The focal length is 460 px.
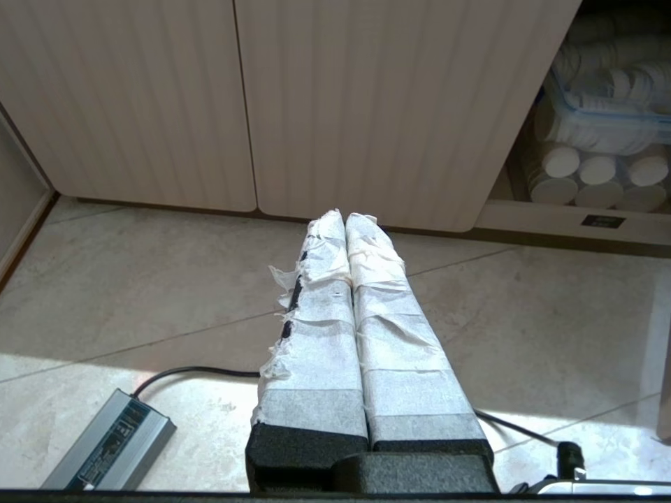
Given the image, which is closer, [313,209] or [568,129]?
[568,129]

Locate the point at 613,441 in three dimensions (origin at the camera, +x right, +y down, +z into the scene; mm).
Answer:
(442, 304, 747)

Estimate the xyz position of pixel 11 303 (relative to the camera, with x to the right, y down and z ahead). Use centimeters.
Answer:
(-61.5, 9.9, 82.1)

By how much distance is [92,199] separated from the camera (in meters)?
0.995

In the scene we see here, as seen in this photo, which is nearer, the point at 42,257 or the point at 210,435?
the point at 210,435

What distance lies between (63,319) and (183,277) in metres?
0.229

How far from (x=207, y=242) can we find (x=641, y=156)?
82.4 centimetres

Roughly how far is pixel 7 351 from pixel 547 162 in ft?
3.366

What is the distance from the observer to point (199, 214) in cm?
98.6

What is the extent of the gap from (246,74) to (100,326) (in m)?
0.517

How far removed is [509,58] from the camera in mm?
628

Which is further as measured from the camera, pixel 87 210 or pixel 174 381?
pixel 87 210

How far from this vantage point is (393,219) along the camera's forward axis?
2.994 ft

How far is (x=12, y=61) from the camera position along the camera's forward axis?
669 mm

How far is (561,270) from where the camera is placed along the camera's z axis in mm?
952

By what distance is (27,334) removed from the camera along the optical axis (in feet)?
2.584

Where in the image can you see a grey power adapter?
(113, 440)

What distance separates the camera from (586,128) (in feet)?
2.536
